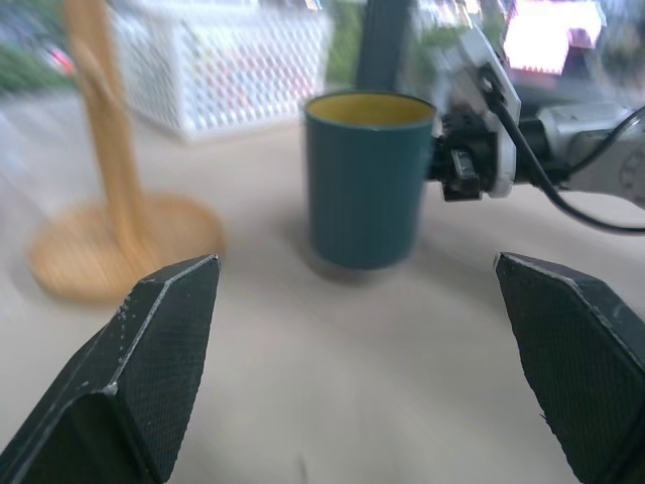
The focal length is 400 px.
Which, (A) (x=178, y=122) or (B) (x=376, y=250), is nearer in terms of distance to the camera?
(B) (x=376, y=250)

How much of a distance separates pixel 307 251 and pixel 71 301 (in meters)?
0.160

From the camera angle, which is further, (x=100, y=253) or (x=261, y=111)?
(x=261, y=111)

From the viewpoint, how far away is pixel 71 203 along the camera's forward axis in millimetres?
342

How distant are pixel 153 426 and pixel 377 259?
19.8cm

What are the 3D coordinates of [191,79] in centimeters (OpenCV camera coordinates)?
(-14.2, -17.9, 43.0)

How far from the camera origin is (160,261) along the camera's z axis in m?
0.268

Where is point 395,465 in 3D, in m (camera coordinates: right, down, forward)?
(0.031, 0.094, 0.167)

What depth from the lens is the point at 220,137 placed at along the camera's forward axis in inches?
19.40

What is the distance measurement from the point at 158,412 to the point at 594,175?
299mm

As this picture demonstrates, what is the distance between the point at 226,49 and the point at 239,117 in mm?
81

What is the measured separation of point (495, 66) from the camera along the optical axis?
0.776 feet

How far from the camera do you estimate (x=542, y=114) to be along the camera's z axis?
0.275m

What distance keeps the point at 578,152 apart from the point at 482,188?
0.221ft

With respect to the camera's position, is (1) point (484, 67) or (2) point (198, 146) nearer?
(1) point (484, 67)

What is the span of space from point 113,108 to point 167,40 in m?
0.231

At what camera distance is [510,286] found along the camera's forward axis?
0.094m

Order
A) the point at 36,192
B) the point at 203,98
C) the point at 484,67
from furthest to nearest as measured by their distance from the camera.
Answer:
the point at 203,98, the point at 36,192, the point at 484,67

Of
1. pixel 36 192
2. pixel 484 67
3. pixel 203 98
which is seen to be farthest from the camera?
pixel 203 98

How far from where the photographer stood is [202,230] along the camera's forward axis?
31.1cm

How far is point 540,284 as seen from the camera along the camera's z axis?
8.1 centimetres

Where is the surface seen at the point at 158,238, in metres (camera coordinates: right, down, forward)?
(-0.121, -0.004, 0.292)

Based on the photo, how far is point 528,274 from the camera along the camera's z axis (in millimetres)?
86
